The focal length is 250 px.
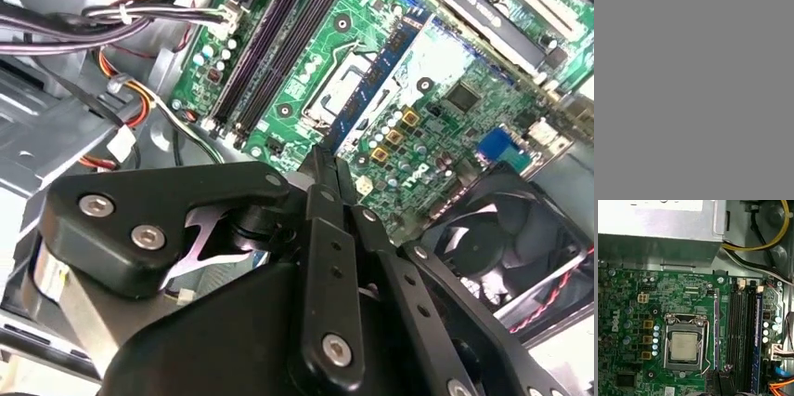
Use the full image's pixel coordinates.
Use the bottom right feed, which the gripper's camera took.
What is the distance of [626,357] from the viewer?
30.1 centimetres

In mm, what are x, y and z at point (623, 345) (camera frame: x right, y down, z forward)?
(-87, 56, 300)

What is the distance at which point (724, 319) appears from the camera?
0.301 meters

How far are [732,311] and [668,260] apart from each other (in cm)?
9.8

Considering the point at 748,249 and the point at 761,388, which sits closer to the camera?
the point at 748,249

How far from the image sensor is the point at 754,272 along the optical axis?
30.7 centimetres

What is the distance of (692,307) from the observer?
0.301 metres

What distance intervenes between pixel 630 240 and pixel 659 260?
9.4 centimetres

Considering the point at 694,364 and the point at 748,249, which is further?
the point at 694,364

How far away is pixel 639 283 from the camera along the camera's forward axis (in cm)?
30.0

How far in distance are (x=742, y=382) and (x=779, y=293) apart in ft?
0.378

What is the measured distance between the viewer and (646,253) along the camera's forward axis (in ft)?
0.755

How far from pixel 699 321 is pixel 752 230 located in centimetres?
13.4

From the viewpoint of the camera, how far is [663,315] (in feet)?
0.985

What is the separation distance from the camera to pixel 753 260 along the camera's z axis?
0.310 meters

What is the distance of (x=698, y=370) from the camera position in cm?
29.8

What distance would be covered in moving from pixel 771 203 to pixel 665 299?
0.602 feet

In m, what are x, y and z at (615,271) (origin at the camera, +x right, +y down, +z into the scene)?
(-0.097, -0.033, 0.300)

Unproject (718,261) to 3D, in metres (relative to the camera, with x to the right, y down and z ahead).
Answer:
(0.029, -0.047, 0.311)

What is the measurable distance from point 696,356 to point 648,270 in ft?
0.388
